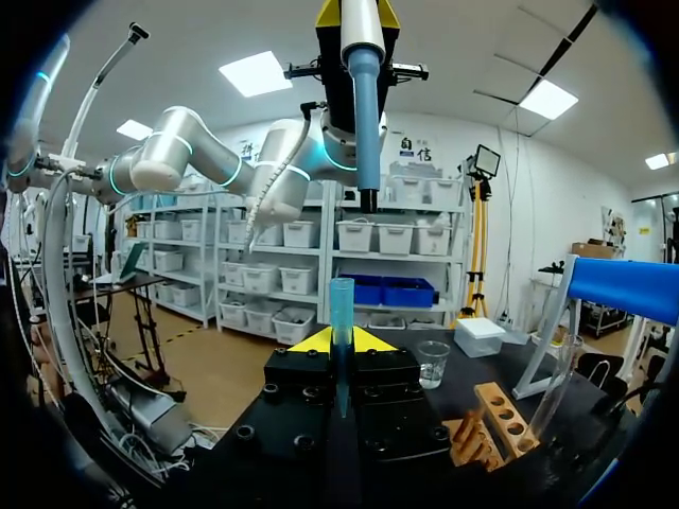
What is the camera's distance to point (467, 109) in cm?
193.8

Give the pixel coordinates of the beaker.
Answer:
(432, 364)

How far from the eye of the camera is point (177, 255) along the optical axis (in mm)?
2437

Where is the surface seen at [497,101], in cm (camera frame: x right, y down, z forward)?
(165.6, -158.4, 160.0)

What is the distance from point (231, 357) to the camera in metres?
1.573

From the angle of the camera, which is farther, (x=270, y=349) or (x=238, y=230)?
(x=238, y=230)

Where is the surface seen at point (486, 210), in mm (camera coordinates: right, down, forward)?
(1366, -355, 1817)

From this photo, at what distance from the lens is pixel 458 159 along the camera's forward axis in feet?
7.159

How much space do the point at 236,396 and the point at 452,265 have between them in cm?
222.1

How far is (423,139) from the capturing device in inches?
88.35

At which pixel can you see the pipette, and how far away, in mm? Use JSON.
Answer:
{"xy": [363, 95], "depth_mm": 87}

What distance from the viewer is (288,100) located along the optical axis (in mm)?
2138

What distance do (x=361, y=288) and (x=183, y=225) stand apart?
2.130 metres

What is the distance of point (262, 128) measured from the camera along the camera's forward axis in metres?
2.555

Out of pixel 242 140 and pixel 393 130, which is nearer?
pixel 393 130

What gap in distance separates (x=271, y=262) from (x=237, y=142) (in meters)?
1.763

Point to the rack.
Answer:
(490, 425)

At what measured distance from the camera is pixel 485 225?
177.9cm

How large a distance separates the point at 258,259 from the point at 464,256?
7.041 ft

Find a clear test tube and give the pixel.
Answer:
[340,319]

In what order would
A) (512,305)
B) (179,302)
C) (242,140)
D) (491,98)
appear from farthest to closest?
1. (242,140)
2. (179,302)
3. (512,305)
4. (491,98)
